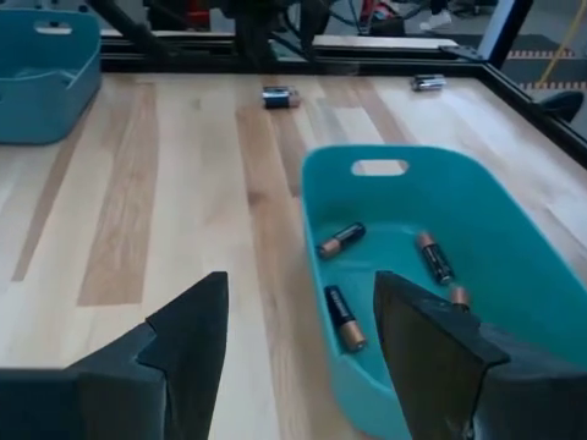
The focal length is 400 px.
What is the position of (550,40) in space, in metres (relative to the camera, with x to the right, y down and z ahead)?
(2.148, -1.504, 3.504)

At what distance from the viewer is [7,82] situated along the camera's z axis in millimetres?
346

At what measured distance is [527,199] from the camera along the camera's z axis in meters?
0.43

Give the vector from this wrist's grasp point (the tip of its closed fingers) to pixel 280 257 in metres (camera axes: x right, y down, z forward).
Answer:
(-0.013, 0.012, 0.221)

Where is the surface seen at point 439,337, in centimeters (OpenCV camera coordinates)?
(2.6, 2.1, 7.3)

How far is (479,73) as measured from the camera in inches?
26.06

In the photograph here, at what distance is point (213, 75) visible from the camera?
57.8cm

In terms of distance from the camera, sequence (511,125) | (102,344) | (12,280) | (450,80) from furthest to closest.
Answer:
1. (450,80)
2. (511,125)
3. (12,280)
4. (102,344)

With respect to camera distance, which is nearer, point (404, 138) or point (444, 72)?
point (404, 138)

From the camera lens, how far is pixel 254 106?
0.52 m

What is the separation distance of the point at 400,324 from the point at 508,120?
1.876ft

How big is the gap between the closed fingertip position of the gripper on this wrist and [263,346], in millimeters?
174

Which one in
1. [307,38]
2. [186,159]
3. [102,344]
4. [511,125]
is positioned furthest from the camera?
[511,125]

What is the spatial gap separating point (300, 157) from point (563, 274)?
268 mm

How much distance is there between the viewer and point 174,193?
1.224ft

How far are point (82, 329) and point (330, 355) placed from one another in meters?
0.17

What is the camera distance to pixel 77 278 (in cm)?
28.8

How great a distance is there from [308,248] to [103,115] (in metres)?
0.34

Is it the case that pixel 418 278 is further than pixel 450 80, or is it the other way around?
pixel 450 80

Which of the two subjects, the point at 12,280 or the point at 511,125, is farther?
the point at 511,125

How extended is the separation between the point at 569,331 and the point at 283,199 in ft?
0.78

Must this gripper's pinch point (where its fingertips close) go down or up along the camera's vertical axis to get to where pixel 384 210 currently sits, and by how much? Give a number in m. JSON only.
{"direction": "up", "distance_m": 0.027}

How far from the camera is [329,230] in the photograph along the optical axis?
1.161ft

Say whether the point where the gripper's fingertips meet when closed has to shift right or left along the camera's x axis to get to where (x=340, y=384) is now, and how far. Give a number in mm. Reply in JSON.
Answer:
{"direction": "right", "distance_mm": 24}

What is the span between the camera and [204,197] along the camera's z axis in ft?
1.23

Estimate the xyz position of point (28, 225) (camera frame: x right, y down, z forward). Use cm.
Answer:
(-22.6, 0.5, 31.9)

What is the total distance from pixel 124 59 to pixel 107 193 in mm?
284
